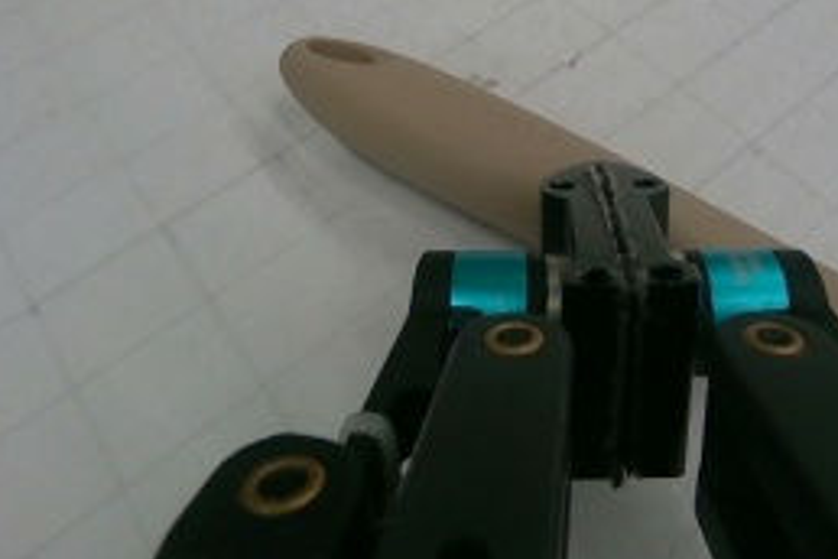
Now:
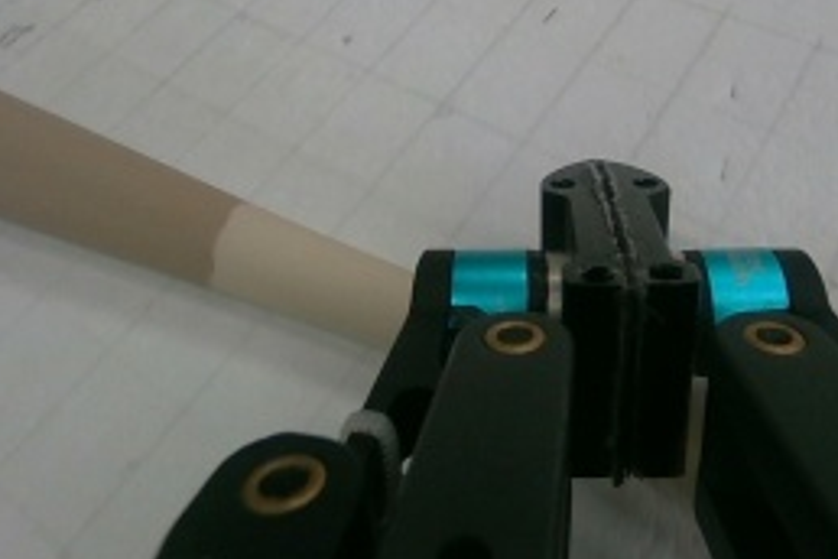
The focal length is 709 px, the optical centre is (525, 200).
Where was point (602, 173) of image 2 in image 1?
on the gripper
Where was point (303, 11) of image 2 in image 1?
[834, 165]
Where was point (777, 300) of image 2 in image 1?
on the gripper
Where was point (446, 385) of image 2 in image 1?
on the gripper
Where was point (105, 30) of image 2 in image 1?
[585, 115]
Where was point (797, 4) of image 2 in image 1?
out of view
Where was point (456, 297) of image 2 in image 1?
on the gripper
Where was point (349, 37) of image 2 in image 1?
out of view
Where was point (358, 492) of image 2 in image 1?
on the gripper
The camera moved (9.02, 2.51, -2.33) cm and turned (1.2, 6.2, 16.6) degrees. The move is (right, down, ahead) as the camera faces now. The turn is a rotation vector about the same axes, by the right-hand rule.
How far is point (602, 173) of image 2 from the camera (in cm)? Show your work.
In image 1: it moves with the camera, so can't triangulate
Depth ≈ 9.6 cm
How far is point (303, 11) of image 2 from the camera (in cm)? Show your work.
In image 1: (834, 165)
Lens distortion: small
Corrected for the turn = (834, 165) rotated by (-1.2, -6.2, -16.6) degrees = (727, 108)
Shift in x = 727 - 303 = 424 px
Pixels from centre = 727 - 525 = 202 px
Depth = (focal length × move right - pixels from centre × move ahead) / shift = (709 × 9.02 - 202 × (-2.33)) / 424 = (6395.18 - (-470.66)) / 424 = 6865.84 / 424 = 16.2 cm
